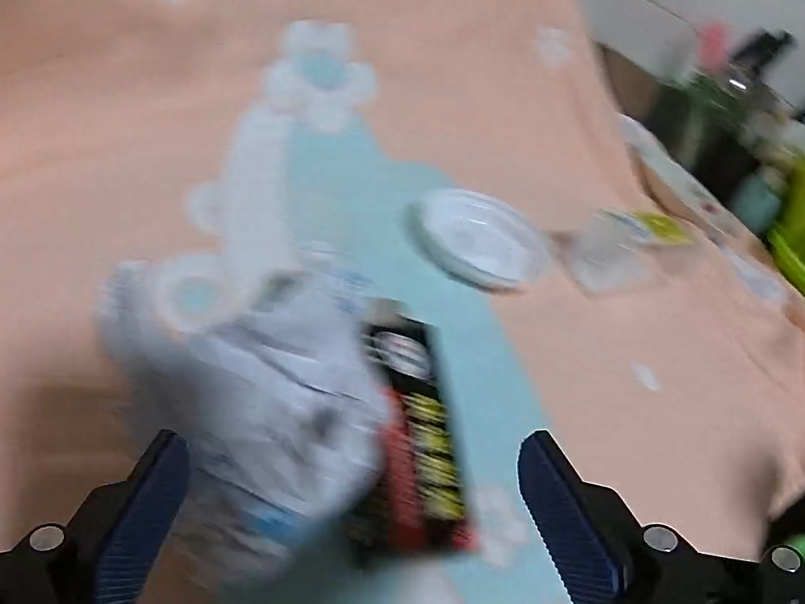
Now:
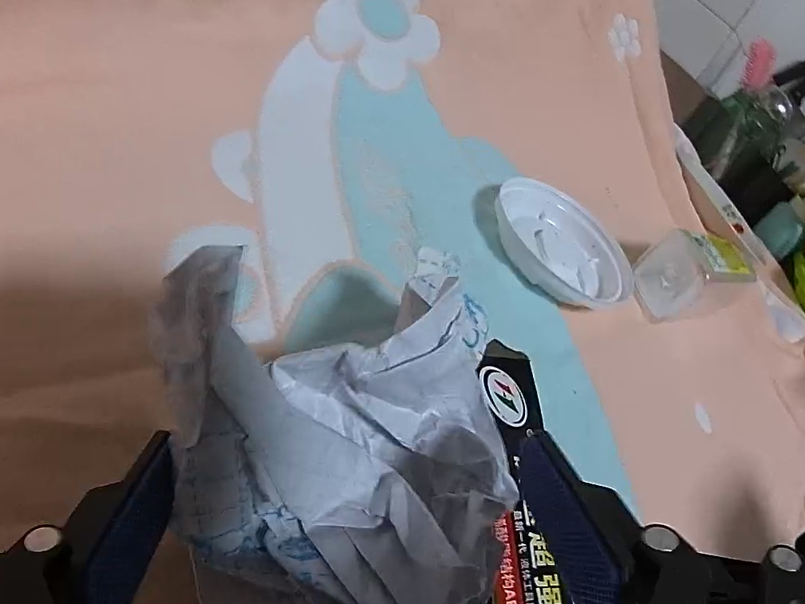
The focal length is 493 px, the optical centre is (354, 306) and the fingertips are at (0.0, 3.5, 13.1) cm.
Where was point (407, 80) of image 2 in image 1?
[352, 121]
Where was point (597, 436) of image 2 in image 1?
[523, 398]
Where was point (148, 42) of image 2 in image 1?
[127, 119]
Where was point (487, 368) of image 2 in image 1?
[387, 333]
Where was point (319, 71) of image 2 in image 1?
[273, 125]
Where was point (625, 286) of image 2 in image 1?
[553, 268]
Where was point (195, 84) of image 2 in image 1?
[168, 149]
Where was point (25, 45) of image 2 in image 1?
[31, 131]
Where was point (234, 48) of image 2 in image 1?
[198, 116]
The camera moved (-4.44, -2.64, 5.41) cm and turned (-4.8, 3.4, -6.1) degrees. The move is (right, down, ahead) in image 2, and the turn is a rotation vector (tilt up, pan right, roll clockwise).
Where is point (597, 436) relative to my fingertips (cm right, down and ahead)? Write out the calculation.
Same point in image 1: (523, 398)
Lens distortion: too large to triangulate
Depth by eye: about 19.9 cm
Right of the camera: about 11.1 cm
Down from the camera: about 5.9 cm
Offset = (right, down, depth) - fingertips = (11.1, 5.9, 19.9) - (0.0, 3.5, 13.1) = (11.1, 2.4, 6.8) cm
Between the fingers? no
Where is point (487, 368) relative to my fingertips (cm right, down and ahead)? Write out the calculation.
Same point in image 1: (387, 333)
Lens distortion: small
Corrected for the turn = (387, 333) rotated by (4.8, -3.4, 6.1) degrees = (357, 294)
Disparity in x = 357 - 487 = -130 px
Pixels from centre = 357 - 354 = 3 px
Depth = (focal length * move right - pixels from centre * move ahead) / disparity = (493 * (-4.44) - 3 * 5.41) / (-130) = (-2188.92 - 16.23) / (-130) = -2205.15 / (-130) = 17.0 cm
Right of the camera: about 4.8 cm
Down from the camera: about 2.2 cm
Offset = (right, down, depth) - fingertips = (4.8, 2.2, 17.0) - (0.0, 3.5, 13.1) = (4.8, -1.3, 3.9) cm
Between the fingers? no
